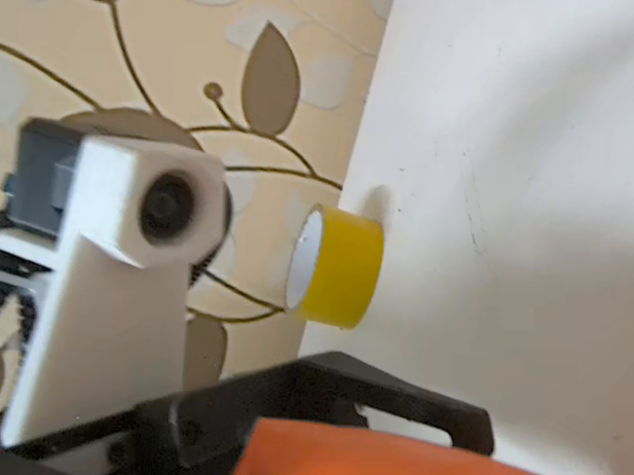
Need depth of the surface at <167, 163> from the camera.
I'd say 214 mm.
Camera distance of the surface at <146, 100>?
I'd estimate 752 mm.
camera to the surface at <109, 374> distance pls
About 233 mm.
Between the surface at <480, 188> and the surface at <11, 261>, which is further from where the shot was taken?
It's the surface at <480, 188>.
